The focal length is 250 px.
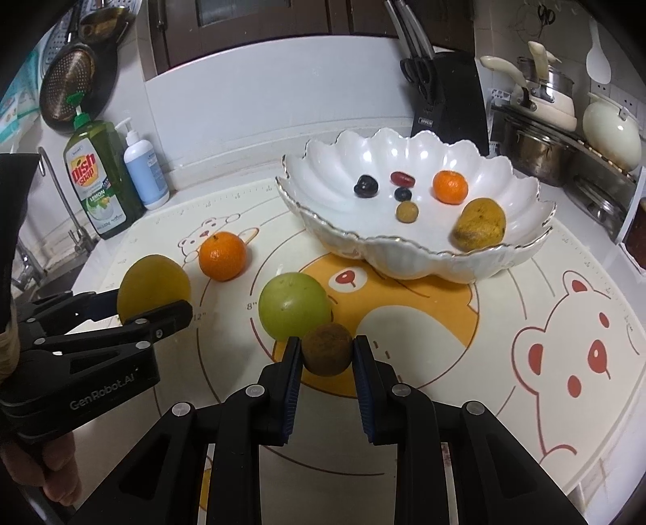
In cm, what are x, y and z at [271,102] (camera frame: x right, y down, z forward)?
(-10.1, -32.3, 36.9)

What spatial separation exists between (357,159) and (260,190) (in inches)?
5.90

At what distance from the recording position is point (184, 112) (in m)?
0.330

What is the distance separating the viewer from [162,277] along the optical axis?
13.6cm

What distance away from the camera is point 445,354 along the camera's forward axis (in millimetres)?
152

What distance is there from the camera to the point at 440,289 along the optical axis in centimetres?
19.2

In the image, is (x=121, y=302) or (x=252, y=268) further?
(x=252, y=268)

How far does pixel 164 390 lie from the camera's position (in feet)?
0.479

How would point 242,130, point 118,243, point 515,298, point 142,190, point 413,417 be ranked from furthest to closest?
point 242,130 → point 142,190 → point 118,243 → point 515,298 → point 413,417

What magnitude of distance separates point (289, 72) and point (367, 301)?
1.401 feet

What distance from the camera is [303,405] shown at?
139mm

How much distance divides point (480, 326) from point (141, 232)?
18.39 inches

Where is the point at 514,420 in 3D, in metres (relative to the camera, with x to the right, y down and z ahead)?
(0.123, 0.093, 0.108)

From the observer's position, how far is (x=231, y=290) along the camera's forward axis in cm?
21.2

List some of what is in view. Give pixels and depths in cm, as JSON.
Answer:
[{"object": "scalloped bowl", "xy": [403, 250], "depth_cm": 13.0}, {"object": "mottled yellow-brown fruit", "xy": [478, 224], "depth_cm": 18.6}, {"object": "small brown fruit", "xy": [327, 349], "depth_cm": 10.8}, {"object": "small orange fruit", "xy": [450, 186], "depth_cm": 25.0}]

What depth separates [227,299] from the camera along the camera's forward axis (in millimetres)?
205

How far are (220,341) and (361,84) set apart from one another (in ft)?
1.618
